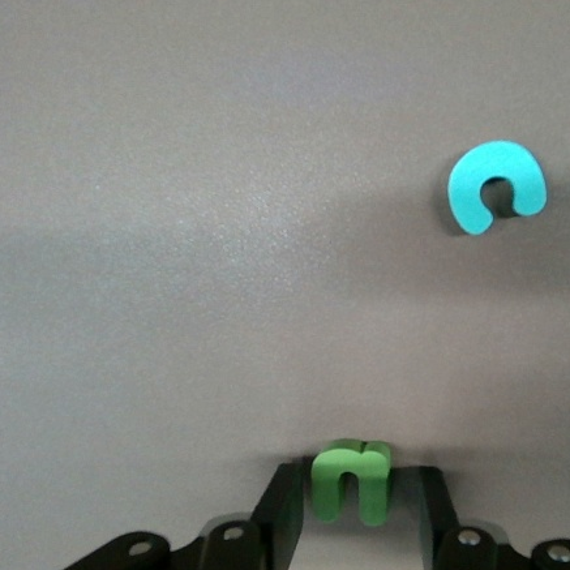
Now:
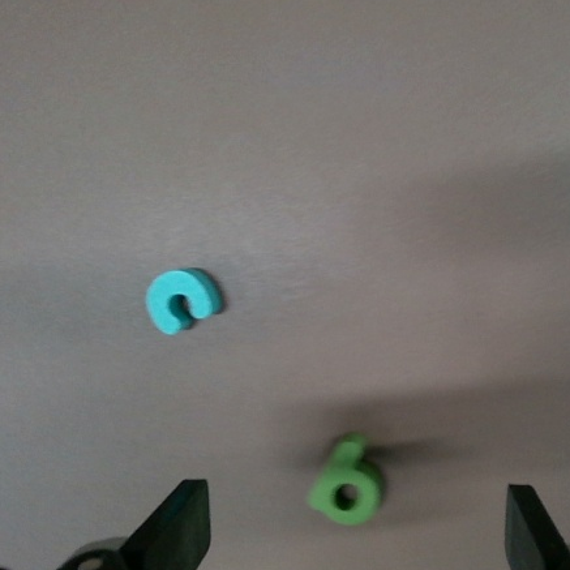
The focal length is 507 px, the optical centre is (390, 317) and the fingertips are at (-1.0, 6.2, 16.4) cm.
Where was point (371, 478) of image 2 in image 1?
out of view
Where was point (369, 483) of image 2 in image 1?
out of view
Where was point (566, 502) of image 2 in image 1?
out of view
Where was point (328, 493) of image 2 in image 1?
out of view
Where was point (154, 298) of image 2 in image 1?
[462, 178]
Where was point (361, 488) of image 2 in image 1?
out of view
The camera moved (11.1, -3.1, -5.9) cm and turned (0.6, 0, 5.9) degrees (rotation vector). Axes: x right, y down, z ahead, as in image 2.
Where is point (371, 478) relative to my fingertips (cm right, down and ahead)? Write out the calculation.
Match in image 1: out of view, so can't triangulate
Depth by eye ~ 19.4 cm
Right of the camera = (x - centre x) * depth / focal length = (371 - 390) * 19.4 / 507 = -0.7 cm
Down from the camera = (y - centre y) * depth / focal length = (478 - 317) * 19.4 / 507 = 6.2 cm
From the fingertips = (right, down, depth) - fingertips = (-0.7, 6.2, 19.4) - (-1.0, 6.2, 16.4) = (0.3, 0.0, 3.0) cm
Would the fingertips close on that exact spot? no
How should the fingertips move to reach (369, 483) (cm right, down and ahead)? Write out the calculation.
Match in image 1: out of view, so can't triangulate
Depth by eye ~ 19.4 cm
Right of the camera = (x - centre x) * depth / focal length = (369 - 390) * 19.4 / 507 = -0.8 cm
Down from the camera = (y - centre y) * depth / focal length = (483 - 317) * 19.4 / 507 = 6.4 cm
From the fingertips = (right, down, depth) - fingertips = (-0.8, 6.4, 19.4) - (-1.0, 6.2, 16.4) = (0.2, 0.2, 3.0) cm
Would the fingertips close on that exact spot? no
